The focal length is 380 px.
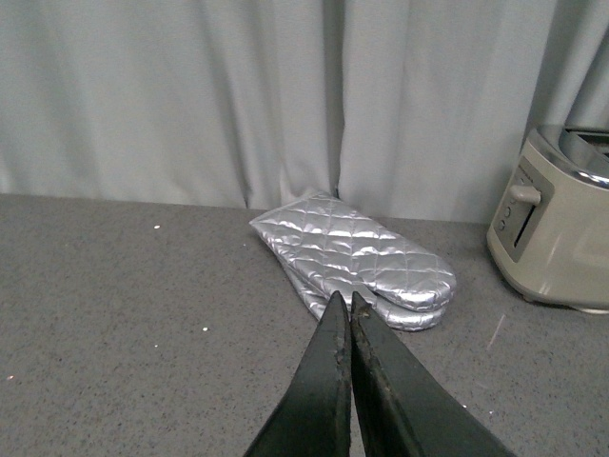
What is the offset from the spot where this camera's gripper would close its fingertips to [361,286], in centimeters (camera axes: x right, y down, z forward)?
(5.6, 4.1, 33.7)

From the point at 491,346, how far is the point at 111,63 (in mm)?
606

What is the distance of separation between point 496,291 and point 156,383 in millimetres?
429

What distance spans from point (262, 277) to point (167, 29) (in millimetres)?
343

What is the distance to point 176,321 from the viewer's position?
43.8 centimetres

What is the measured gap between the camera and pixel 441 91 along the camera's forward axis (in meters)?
0.52

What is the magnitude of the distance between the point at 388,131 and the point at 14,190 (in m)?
0.63

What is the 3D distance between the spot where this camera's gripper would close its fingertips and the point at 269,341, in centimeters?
33.8

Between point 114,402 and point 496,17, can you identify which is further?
point 496,17

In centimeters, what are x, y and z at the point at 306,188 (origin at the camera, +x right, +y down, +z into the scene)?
(0.5, -7.4, 61.3)

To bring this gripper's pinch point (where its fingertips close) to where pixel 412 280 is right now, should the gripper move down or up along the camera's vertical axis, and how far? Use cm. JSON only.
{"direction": "down", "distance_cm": 3.6}

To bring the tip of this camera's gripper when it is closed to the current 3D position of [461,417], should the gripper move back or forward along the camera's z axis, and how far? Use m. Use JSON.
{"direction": "back", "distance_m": 0.042}

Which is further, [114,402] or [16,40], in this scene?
[16,40]

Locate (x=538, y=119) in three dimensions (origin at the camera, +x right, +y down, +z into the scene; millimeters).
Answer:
(332, -162, 533)

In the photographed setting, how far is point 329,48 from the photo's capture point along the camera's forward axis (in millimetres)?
511

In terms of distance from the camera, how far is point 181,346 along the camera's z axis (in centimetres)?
40.9

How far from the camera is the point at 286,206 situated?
582 mm

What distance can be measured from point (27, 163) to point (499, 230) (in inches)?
28.89

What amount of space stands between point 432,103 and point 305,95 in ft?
0.58

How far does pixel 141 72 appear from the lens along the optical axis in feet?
1.72

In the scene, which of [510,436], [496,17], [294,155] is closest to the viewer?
[510,436]

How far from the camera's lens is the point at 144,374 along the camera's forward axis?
0.38 m

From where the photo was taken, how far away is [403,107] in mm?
534

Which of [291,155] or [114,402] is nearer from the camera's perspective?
[114,402]

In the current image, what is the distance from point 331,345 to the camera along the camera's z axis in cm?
7.6

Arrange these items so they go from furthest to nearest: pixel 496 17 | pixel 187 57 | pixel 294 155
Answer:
pixel 294 155, pixel 187 57, pixel 496 17

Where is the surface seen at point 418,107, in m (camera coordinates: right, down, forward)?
(0.161, -0.179, 0.532)
